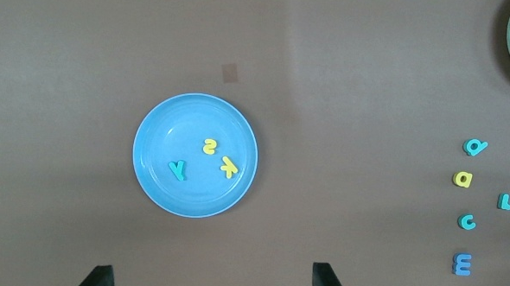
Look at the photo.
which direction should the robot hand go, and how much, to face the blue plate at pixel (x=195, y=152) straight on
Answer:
Left by 56 mm, up by 14 mm.
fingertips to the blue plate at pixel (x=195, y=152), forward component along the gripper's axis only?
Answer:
Around 387 mm.
